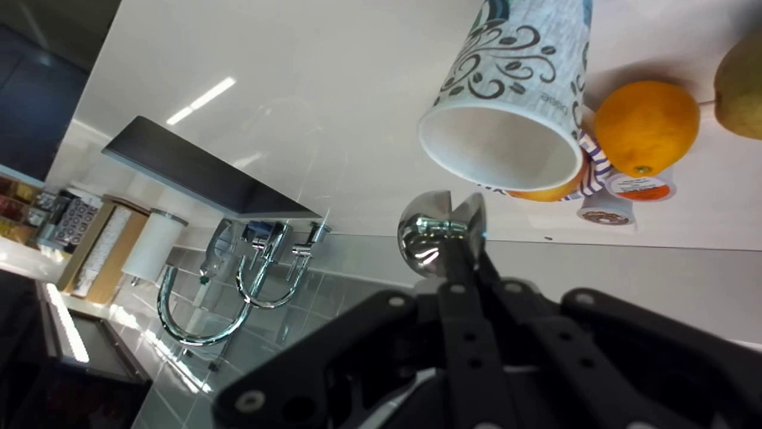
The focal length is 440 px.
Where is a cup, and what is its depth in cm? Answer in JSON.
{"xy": [498, 127], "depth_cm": 26.2}
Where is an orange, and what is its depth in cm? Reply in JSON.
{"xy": [646, 117], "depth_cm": 27.9}
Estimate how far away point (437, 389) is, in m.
0.090
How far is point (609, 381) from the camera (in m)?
0.082
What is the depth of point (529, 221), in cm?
58.0
